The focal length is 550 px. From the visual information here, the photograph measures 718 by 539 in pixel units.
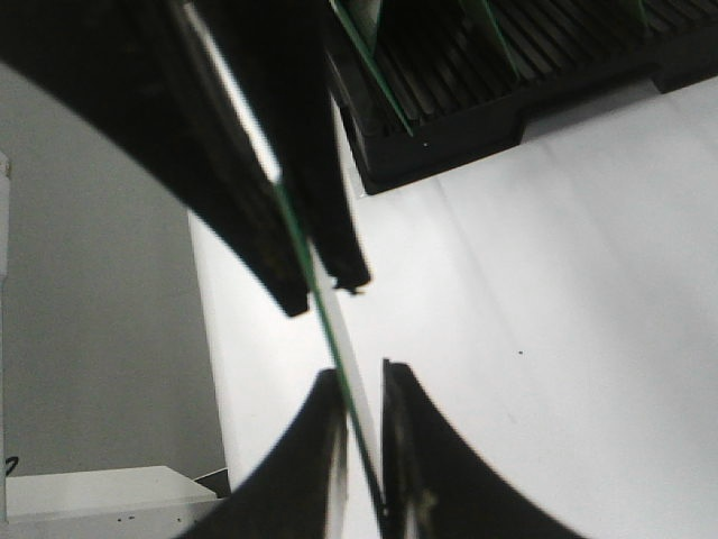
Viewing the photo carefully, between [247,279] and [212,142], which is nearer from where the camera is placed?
[212,142]

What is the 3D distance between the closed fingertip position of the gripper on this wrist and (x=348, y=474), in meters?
0.14

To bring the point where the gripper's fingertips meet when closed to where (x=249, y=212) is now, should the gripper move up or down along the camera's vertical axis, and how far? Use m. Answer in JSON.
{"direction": "up", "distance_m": 0.039}

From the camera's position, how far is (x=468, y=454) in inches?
3.11

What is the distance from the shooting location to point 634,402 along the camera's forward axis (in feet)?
0.77

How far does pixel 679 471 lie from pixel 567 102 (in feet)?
0.62

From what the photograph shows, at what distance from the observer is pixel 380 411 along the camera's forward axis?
25.2 centimetres

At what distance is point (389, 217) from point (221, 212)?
0.22 m

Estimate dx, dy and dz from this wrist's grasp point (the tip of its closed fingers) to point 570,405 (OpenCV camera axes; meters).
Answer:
(0.089, 0.032, 0.122)

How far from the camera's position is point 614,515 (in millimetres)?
215

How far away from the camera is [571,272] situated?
270 mm

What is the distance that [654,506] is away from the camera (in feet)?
0.70

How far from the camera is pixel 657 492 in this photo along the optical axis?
0.710 feet

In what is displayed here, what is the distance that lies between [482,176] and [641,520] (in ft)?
0.59

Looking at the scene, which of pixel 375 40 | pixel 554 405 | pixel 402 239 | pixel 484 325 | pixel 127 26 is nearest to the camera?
pixel 127 26

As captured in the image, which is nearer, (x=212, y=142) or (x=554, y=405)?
(x=212, y=142)

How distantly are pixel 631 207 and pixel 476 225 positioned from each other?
0.253 feet

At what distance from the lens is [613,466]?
0.735 feet

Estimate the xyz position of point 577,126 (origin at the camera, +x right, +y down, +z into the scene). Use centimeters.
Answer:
(12.6, -7.4, 31.6)

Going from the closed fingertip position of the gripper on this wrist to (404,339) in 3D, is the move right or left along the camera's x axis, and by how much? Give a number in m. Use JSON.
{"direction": "right", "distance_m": 0.021}

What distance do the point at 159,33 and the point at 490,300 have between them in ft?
0.74

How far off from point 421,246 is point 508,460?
0.373ft

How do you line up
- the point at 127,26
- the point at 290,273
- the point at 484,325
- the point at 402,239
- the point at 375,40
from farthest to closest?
the point at 375,40
the point at 402,239
the point at 484,325
the point at 290,273
the point at 127,26

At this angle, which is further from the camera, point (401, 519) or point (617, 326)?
point (617, 326)

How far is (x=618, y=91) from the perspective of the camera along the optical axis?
1.053 feet

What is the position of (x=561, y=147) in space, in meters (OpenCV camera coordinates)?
(0.115, -0.061, 0.311)

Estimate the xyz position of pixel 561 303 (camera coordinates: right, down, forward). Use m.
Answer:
(0.098, 0.022, 0.263)
